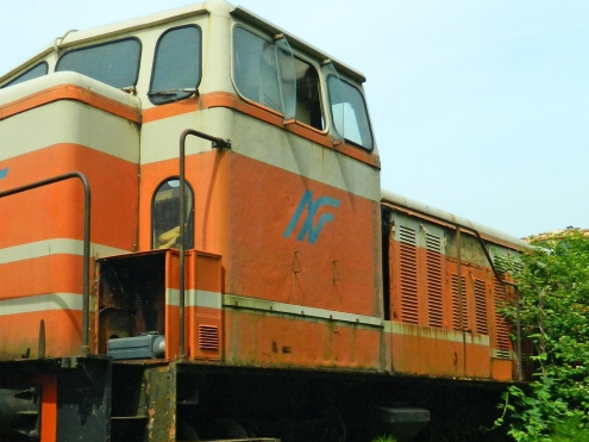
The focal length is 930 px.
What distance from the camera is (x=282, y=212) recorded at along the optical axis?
670 centimetres

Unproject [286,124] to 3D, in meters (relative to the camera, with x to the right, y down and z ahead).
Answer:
(-0.06, -0.70, 6.82)

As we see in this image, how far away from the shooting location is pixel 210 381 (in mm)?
6221

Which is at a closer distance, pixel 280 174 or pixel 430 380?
pixel 280 174

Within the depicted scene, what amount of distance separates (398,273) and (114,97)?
10.6 ft

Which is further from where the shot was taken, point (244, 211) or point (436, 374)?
point (436, 374)

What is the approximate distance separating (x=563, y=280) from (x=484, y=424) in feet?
6.13

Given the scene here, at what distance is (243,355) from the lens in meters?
6.15

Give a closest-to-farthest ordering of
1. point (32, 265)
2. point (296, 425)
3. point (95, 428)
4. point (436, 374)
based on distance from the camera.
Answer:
point (95, 428)
point (32, 265)
point (296, 425)
point (436, 374)

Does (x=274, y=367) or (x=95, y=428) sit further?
(x=274, y=367)

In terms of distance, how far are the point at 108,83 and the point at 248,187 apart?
1400 mm

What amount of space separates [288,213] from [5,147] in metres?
2.05

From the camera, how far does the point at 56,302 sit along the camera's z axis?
5805 mm

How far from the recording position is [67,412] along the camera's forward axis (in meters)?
5.19

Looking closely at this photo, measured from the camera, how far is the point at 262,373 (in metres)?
6.05

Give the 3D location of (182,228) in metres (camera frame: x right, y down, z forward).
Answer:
(-0.66, 0.04, 5.48)

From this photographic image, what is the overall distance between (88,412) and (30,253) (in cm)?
139

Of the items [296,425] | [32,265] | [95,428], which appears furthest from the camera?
[296,425]

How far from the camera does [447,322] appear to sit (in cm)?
925

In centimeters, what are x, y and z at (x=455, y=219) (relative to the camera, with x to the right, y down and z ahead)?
(167, -1, 978)

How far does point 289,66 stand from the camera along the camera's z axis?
7082 millimetres

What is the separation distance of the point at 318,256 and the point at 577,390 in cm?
361

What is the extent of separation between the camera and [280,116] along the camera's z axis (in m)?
6.80
